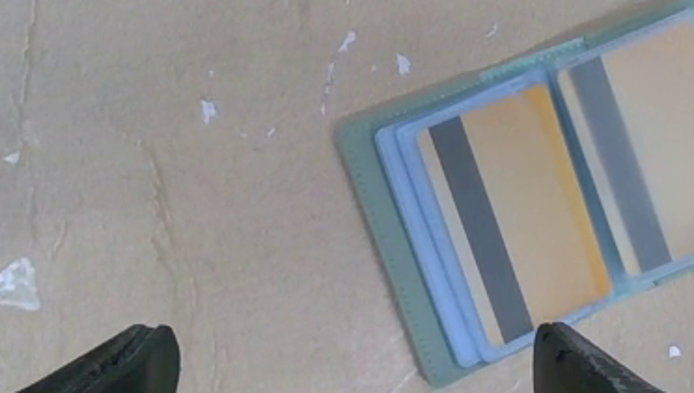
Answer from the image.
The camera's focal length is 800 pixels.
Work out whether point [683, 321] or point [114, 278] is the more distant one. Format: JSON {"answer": "point [683, 321]"}
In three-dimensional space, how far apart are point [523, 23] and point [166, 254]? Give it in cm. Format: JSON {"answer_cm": 15.4}
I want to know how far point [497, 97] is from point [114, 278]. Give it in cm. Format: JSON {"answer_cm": 14.8}
